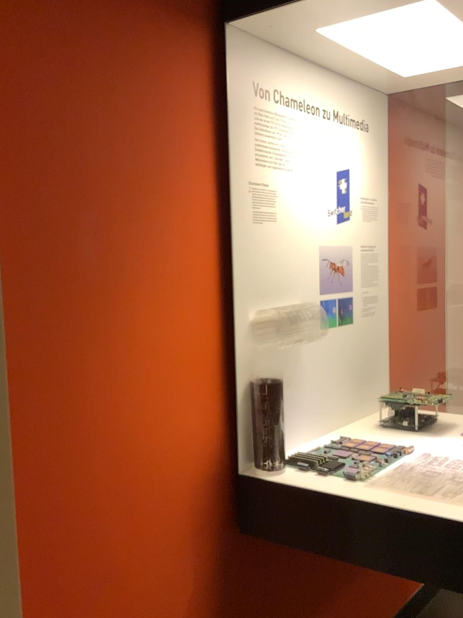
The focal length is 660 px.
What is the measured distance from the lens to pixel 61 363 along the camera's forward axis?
1.23 m

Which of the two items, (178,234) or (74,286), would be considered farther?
(178,234)

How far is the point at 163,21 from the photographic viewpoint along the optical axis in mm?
1443

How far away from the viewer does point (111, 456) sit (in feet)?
4.34

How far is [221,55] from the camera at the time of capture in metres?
1.56

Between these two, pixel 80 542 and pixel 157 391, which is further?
pixel 157 391

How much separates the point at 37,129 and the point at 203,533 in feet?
3.23

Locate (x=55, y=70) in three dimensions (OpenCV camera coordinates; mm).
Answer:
(-319, -431, 1206)

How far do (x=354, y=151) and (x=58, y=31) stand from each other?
975 mm

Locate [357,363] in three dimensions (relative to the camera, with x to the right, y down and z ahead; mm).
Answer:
(384, 167, 2012)

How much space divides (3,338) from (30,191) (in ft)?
0.94

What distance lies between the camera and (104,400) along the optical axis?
1.31 metres

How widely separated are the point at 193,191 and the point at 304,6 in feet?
1.53

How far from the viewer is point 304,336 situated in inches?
71.8

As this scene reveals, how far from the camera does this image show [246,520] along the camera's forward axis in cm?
166

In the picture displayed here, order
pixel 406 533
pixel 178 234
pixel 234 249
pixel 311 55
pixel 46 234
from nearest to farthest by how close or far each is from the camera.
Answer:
1. pixel 46 234
2. pixel 406 533
3. pixel 178 234
4. pixel 234 249
5. pixel 311 55

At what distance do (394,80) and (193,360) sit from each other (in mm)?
1023

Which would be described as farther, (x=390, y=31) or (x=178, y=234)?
(x=390, y=31)

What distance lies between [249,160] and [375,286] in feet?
1.97

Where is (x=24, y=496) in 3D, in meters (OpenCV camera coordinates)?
(-0.37, 0.33, 1.16)

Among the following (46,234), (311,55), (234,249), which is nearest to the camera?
(46,234)

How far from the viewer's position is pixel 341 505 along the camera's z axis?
1.45 metres

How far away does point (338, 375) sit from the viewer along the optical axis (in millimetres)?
1964
